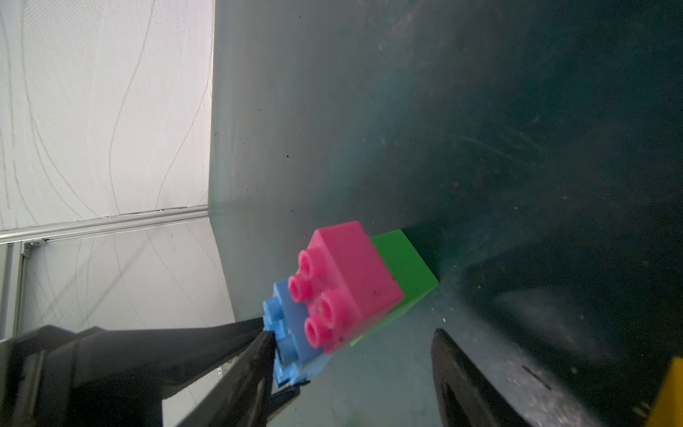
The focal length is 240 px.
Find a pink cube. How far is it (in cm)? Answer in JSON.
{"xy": [342, 280], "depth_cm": 8.2}
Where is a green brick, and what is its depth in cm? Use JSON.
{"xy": [411, 273], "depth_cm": 11.3}
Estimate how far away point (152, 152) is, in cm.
57.0
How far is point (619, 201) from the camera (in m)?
0.065
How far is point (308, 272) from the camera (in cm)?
9.3
